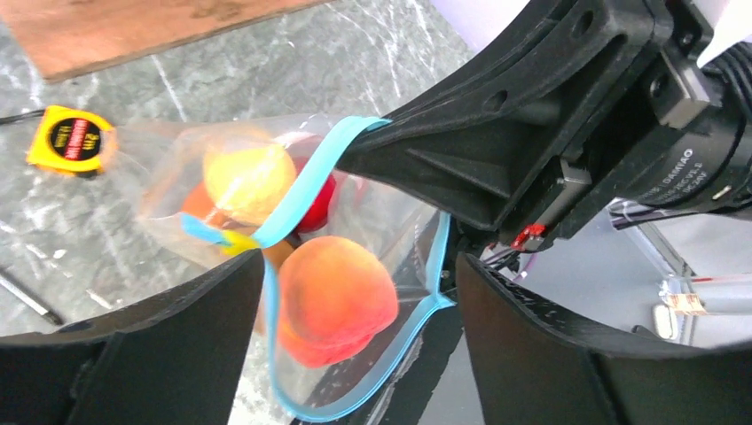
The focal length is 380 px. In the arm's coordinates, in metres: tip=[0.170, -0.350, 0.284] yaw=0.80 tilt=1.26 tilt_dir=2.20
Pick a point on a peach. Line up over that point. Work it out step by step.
Peach: pixel (338, 292)
Where the gripper would land: (301, 284)
Offset right in the picture ≈ 0.018 m
Offset up in the picture ≈ -0.004 m
Picture right, in the arm's axes = (cos(yaw), sin(yaw)) = (cos(0.80), sin(0.80)) = (0.697, 0.717)
Picture up, in the arm's axes = (-sin(yaw), cos(yaw)) = (-0.717, 0.697)
Move = offset right · picture right + offset up · picture up = 0.018 · (0.697, 0.717) + (-0.004) · (-0.717, 0.697) = (0.015, 0.010) m
Target = tip + move = (0.170, -0.350) + (0.015, 0.010) = (0.185, -0.340) m
Length of the move = √(0.015² + 0.010²) = 0.018 m
Already lined up (within 0.02 m)? 0.018 < 0.02, so yes
